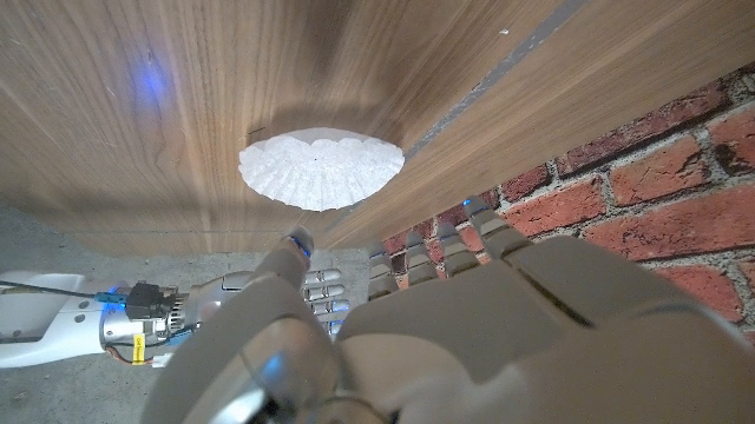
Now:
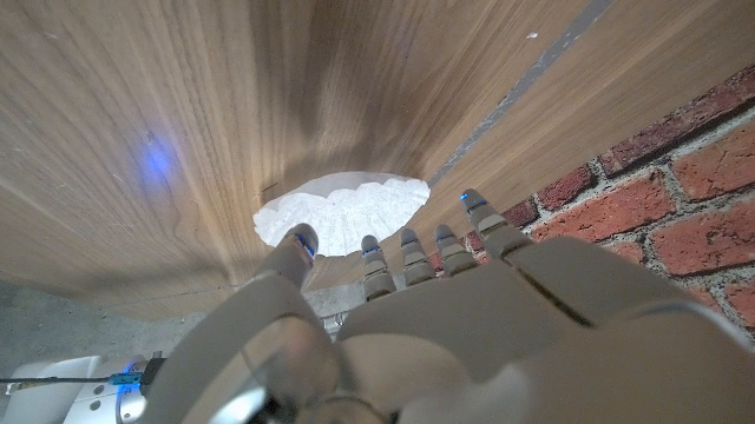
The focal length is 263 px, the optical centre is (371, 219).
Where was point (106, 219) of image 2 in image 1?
[90, 134]
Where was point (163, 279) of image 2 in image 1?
[135, 211]
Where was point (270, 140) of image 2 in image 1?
[264, 83]
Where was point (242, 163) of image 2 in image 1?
[234, 100]
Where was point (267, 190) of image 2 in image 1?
[254, 132]
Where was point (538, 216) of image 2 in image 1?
[499, 205]
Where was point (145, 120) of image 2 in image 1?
[149, 38]
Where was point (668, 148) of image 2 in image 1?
[609, 159]
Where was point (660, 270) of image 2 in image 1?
hidden
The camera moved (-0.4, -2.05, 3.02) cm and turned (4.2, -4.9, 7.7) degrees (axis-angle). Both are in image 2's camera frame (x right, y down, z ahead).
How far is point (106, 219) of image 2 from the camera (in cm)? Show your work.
In image 1: (90, 134)
Lens distortion: small
Corrected for the turn = (90, 134) rotated by (-4.2, 4.9, -7.7) degrees = (131, 194)
Disparity in x = 131 - 106 = 25 px
Pixels from centre = 131 - 371 = -240 px
Depth = (focal length * move right - pixels from centre * move ahead) / disparity = (263 * (-0.4) - (-240) * 3.02) / 25 = (-105.2 - (-724.8)) / 25 = 619.6 / 25 = 24.8 cm
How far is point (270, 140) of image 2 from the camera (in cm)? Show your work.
In image 1: (264, 83)
Lens distortion: small, but non-square pixels can throw off triangulation
Depth by eye: about 20.0 cm
